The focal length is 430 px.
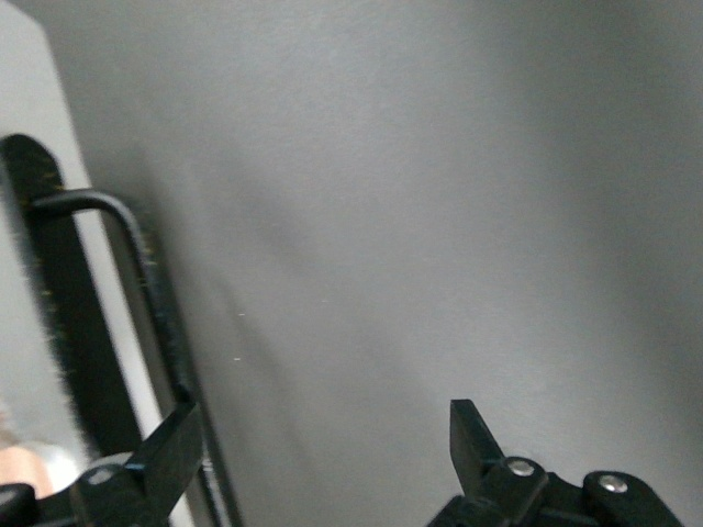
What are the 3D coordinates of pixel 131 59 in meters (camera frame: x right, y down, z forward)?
(-0.146, -0.136, 0.275)

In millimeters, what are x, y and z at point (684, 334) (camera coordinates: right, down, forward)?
(239, 48, 306)

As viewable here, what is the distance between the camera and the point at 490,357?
30.5cm

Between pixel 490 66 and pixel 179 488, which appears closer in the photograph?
pixel 179 488

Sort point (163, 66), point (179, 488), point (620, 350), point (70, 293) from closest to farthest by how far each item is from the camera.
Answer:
point (179, 488) → point (70, 293) → point (163, 66) → point (620, 350)

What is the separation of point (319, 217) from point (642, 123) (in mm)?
229

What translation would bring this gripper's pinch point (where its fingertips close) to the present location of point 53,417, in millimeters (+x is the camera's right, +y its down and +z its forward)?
(-111, -2, 6)

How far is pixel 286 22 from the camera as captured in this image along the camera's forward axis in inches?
10.79

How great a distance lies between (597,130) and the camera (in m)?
0.287

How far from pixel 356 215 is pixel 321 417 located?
14.7cm

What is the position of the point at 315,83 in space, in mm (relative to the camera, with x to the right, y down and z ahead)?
(-26, -121, 279)

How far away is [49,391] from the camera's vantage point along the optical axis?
17.0 cm

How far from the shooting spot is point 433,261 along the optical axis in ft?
0.970

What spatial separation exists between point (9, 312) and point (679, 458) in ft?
1.402

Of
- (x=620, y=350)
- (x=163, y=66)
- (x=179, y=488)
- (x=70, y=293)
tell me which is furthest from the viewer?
(x=620, y=350)

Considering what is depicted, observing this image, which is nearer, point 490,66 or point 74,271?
point 74,271

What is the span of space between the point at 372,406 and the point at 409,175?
166 mm

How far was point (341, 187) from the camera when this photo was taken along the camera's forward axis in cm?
28.8

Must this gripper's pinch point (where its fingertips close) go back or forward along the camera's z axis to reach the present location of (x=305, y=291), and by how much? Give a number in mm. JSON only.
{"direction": "forward", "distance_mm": 132}

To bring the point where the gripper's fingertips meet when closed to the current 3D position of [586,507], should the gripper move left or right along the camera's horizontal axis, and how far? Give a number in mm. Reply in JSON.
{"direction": "right", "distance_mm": 63}

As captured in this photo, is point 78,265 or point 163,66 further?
point 163,66

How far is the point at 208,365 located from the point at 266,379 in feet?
0.139

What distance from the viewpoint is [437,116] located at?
28.4cm

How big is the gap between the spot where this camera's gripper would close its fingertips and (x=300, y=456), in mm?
168

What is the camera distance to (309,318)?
0.299 metres

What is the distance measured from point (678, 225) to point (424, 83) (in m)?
0.203

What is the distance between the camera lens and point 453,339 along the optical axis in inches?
11.93
